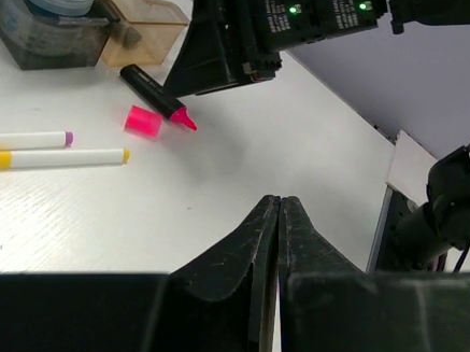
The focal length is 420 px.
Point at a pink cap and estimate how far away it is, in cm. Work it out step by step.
Location: (145, 123)
Edges: (127, 116), (160, 127)
Apparent size = √((160 - 127)² + (127 - 116)²) = 35 px
True size ≈ 3.1 cm
Depth = focal length · true size / apparent size = 420 · 3.1 / 35 = 37.2 cm
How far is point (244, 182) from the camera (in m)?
0.452
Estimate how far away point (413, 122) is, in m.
0.767
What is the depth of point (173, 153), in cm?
41.7
